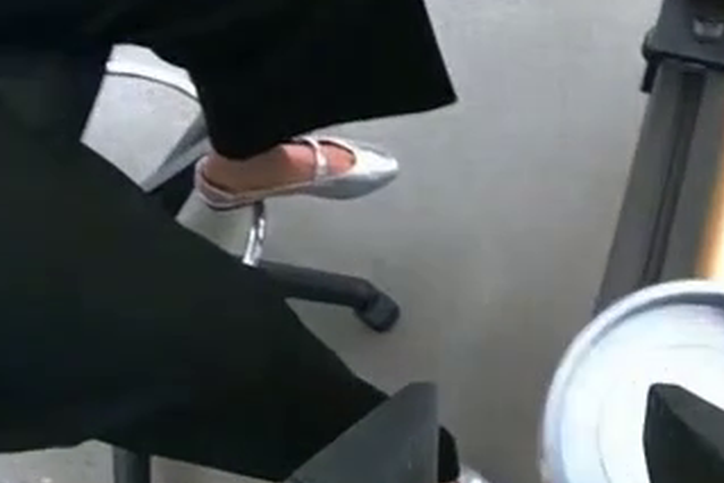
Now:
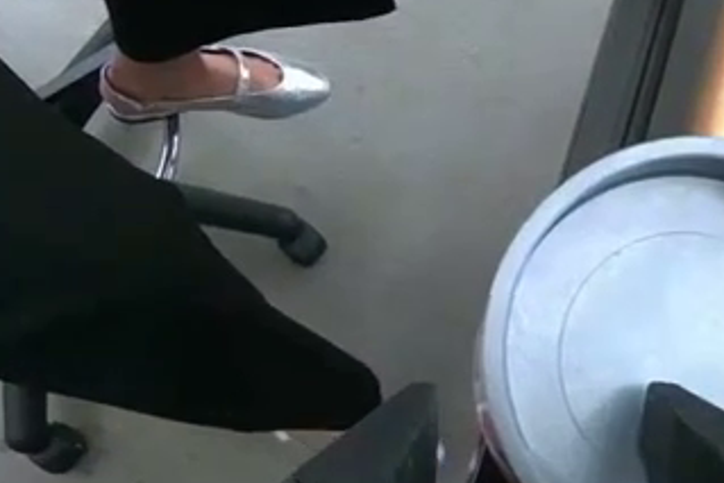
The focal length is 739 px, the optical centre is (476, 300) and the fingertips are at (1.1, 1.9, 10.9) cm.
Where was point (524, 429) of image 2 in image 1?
out of view
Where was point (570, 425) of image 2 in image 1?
out of view
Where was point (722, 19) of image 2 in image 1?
[721, 166]
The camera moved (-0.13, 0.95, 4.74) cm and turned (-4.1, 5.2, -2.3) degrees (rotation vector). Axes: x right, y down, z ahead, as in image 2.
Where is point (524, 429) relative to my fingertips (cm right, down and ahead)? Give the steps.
In image 1: out of view, so can't triangulate
Estimated depth ≈ 10.0 cm
Right of the camera = (x - centre x) × depth / focal length = (524 - 476) × 10.0 / 739 = 0.6 cm
Down from the camera = (y - centre y) × depth / focal length = (429 - 300) × 10.0 / 739 = 1.7 cm
Offset = (right, down, depth) - fingertips = (0.6, 1.7, 10.0) - (1.1, 1.9, 10.9) = (-0.5, -0.2, -0.9) cm
Is that point where the fingertips would close? yes
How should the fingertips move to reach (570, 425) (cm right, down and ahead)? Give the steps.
In image 1: out of view, so can't triangulate
Estimated depth ≈ 10.2 cm
Right of the camera = (x - centre x) × depth / focal length = (570 - 476) × 10.2 / 739 = 1.3 cm
Down from the camera = (y - centre y) × depth / focal length = (425 - 300) × 10.2 / 739 = 1.7 cm
Offset = (right, down, depth) - fingertips = (1.3, 1.7, 10.2) - (1.1, 1.9, 10.9) = (0.2, -0.2, -0.7) cm
Is that point where the fingertips would close? yes
